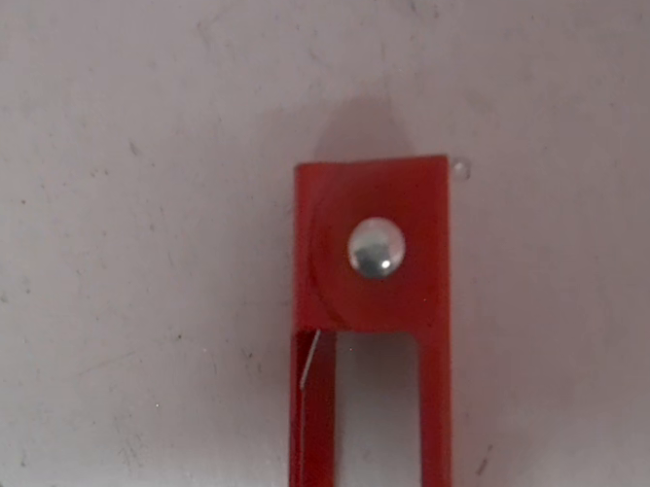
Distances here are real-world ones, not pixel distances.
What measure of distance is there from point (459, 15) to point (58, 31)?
3.43 inches

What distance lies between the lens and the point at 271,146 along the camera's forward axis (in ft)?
0.49

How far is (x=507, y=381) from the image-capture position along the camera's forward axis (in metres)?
0.15

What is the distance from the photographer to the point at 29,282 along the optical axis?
14.7 cm

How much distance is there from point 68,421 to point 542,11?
0.13 meters

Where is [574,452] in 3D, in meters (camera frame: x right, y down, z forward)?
(0.054, 0.044, 0.149)

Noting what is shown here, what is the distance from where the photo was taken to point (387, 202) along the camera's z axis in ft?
0.40

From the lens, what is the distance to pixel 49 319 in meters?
0.15

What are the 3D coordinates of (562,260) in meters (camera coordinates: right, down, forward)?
(0.049, 0.005, 0.150)

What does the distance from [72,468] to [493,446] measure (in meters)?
0.10

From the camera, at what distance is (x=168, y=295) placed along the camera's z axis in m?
0.15

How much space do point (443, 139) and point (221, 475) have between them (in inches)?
3.39

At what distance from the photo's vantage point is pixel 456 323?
5.84 inches

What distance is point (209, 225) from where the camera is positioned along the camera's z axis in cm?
14.8

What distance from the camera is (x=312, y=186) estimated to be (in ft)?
0.41

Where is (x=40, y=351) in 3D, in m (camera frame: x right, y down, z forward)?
(-0.069, 0.024, 0.147)

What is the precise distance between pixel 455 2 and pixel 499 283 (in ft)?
0.18
